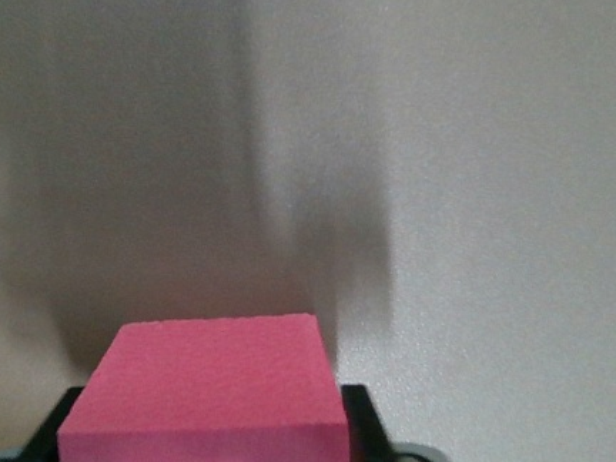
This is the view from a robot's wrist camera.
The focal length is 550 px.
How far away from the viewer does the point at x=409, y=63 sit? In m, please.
It's about 0.163 m away.
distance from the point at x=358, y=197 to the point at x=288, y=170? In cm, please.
About 2.3 cm, straight-line.
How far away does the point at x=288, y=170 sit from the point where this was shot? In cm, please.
I'd say 16.4 cm.
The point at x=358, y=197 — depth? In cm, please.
Depth: 16.8 cm.
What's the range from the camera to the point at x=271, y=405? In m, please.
The point at x=271, y=405 sits about 0.118 m away.
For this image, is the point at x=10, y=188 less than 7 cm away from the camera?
no
